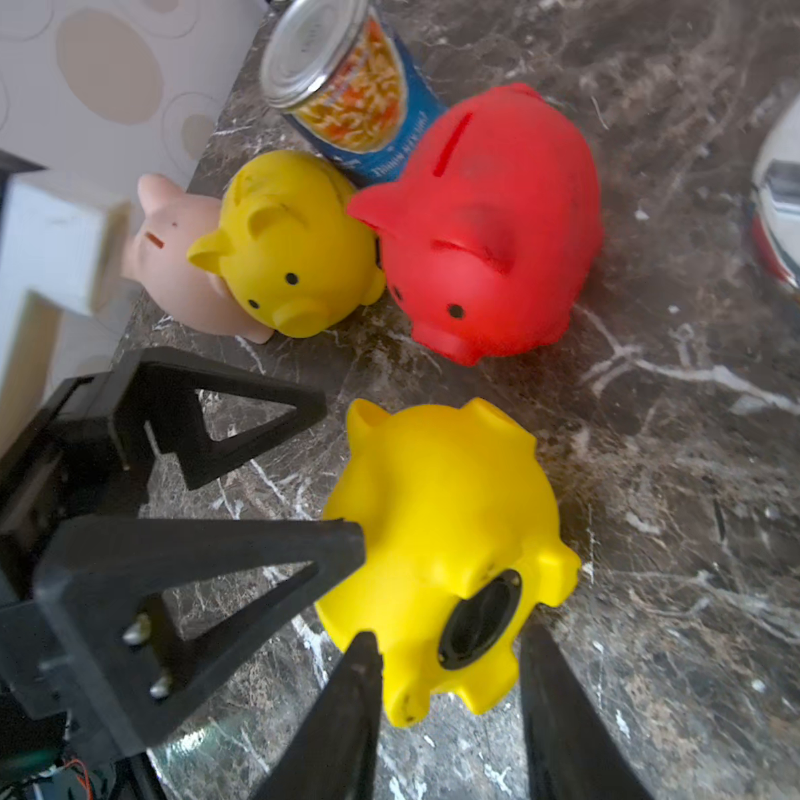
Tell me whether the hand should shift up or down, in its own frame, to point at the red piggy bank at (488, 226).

Up

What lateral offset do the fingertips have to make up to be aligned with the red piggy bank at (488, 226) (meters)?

Right by 0.014m

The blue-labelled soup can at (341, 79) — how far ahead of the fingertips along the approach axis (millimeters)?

235mm

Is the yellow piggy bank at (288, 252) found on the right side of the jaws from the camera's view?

No

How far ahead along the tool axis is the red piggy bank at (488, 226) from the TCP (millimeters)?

118mm

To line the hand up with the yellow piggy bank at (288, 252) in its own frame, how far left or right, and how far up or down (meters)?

Left by 0.098m and up by 0.041m

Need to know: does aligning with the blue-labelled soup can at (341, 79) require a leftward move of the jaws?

Yes

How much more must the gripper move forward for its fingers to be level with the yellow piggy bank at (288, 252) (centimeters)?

21.4cm

